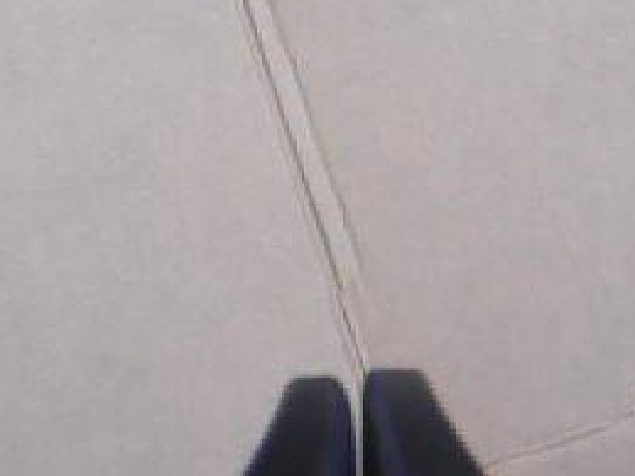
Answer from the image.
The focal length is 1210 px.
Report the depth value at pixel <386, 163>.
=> 0.300 m.
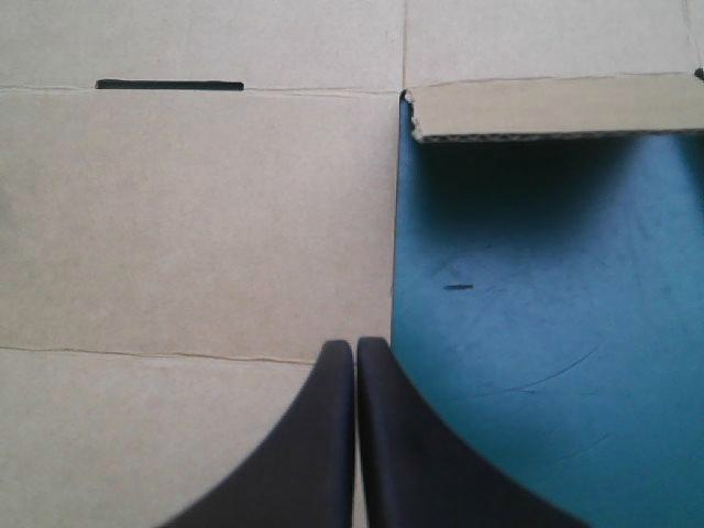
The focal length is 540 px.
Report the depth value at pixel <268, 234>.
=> 0.194 m.
